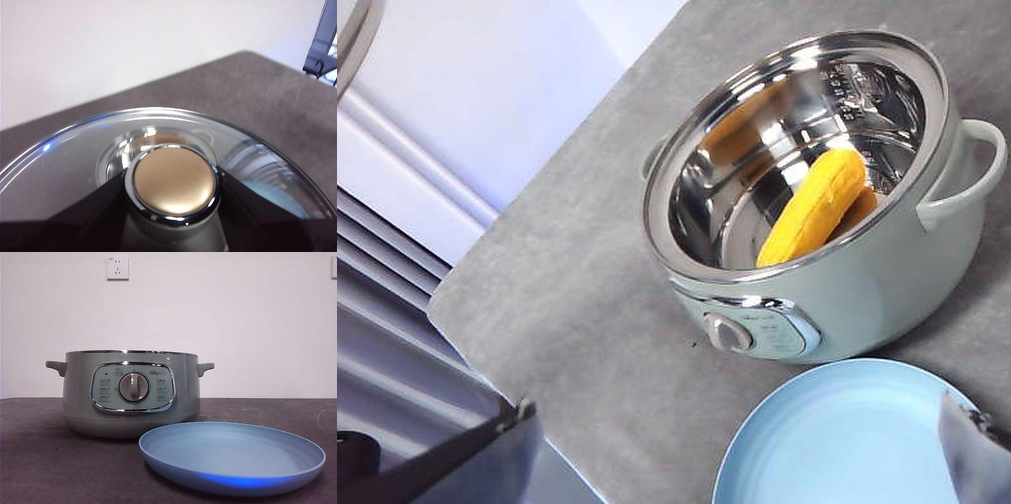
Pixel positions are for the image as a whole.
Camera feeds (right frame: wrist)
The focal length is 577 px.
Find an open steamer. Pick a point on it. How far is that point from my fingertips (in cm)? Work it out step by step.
Where the fingertips would meet: pixel (744, 417), depth ≈ 13.4 cm
Open steamer: pixel (889, 280), depth ≈ 37.5 cm
Forward = object depth − fingertip depth = 37.5 − 13.4 = 24.1 cm
Right of the fingertips ≈ 9.4 cm
Down from the fingertips ≈ -4.3 cm
Straight-line distance = √(forward² + right² + down²) = √(24.1² + 9.4² + (-4.3)²) = 26.2 cm
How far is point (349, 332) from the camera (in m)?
1.439
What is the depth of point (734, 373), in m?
0.508
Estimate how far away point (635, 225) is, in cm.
70.3
